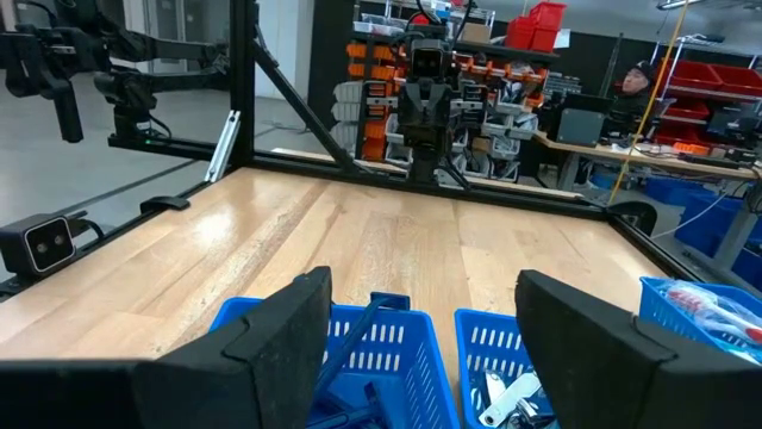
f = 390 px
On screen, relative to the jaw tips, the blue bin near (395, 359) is lower.
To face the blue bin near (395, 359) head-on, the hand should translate 1 mm to the left and 157 mm down.
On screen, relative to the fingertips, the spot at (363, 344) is lower.
